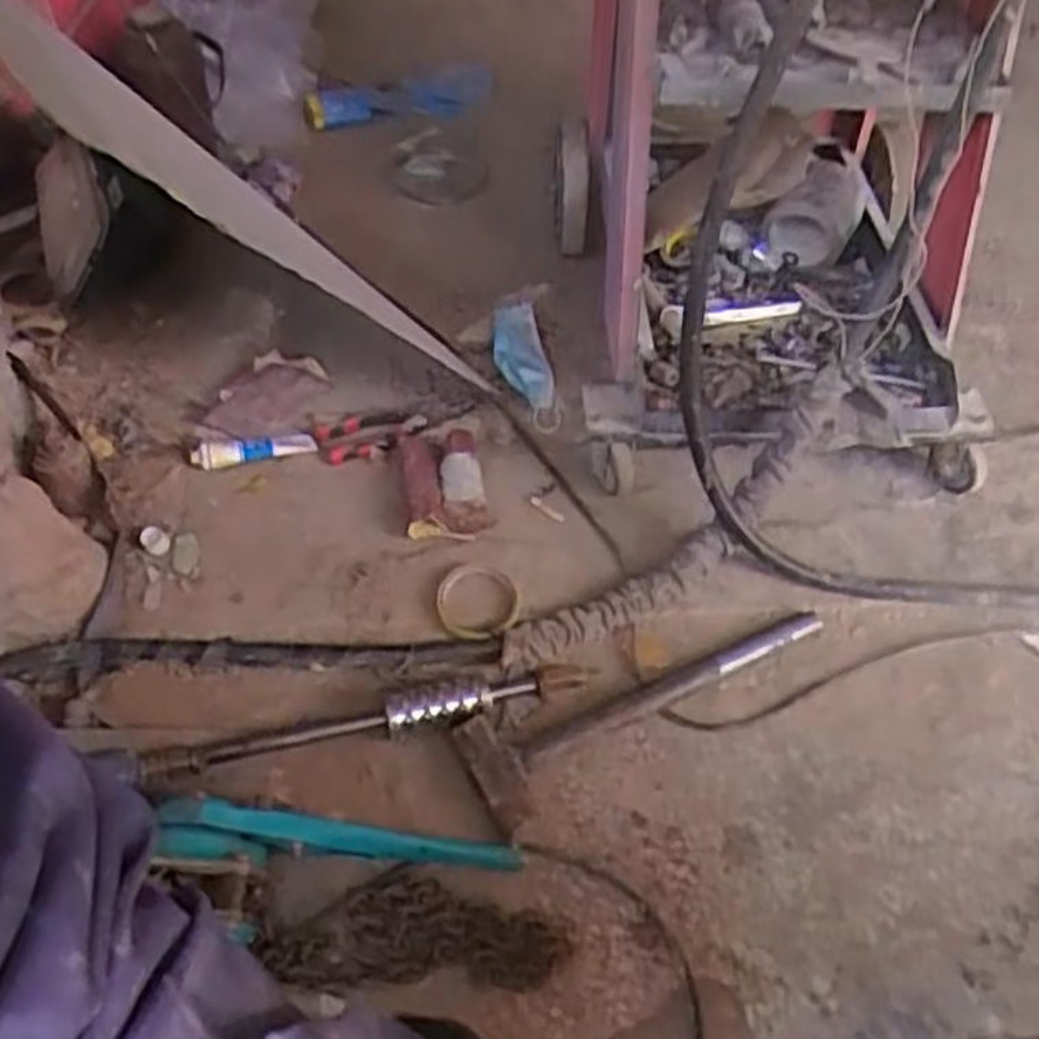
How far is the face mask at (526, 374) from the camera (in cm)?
130.2
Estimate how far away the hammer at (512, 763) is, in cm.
99.4
